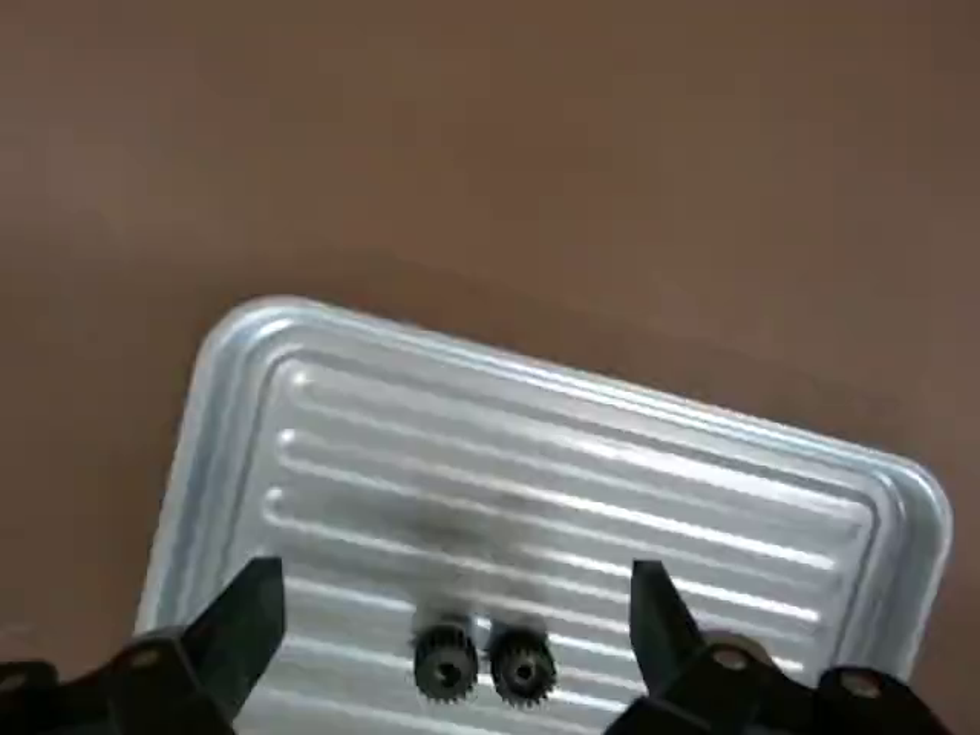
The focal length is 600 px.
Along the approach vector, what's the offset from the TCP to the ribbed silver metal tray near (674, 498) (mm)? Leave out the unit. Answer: 55
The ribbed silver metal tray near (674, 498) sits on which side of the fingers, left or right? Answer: right
